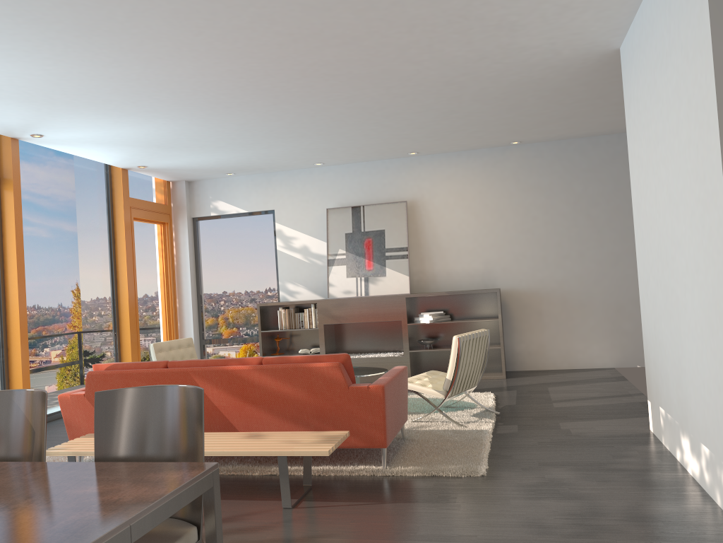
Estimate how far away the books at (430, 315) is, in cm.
854.2
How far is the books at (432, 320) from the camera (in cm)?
854.0
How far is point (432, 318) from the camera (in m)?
8.522
